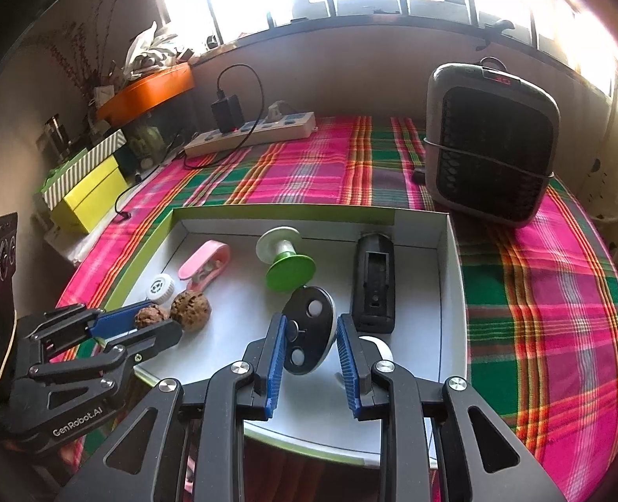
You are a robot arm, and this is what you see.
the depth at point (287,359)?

Roughly 0.113 metres from the viewpoint.

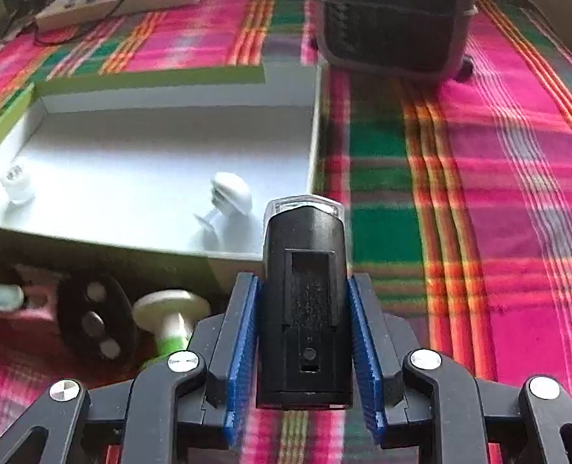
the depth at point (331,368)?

Roughly 0.101 metres from the viewpoint.

